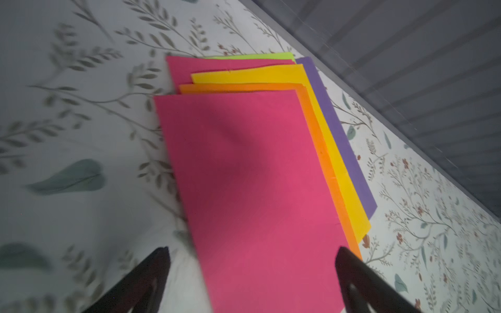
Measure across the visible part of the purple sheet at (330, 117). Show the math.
Actual size ~ 21.1 cm
Endpoints: (302, 57), (374, 212)
Size in pixels = sqrt((374 - 302)**2 + (212 - 57)**2) = 171 px
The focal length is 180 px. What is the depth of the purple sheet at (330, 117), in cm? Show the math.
Depth = focal length * actual size / size in pixels = 180 * 21.1 / 171 = 22.2 cm
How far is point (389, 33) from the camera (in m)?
0.229
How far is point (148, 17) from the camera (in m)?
0.143
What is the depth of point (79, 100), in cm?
11.1
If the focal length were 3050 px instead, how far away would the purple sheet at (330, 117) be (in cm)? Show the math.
Depth = focal length * actual size / size in pixels = 3050 * 21.1 / 171 = 376.3 cm
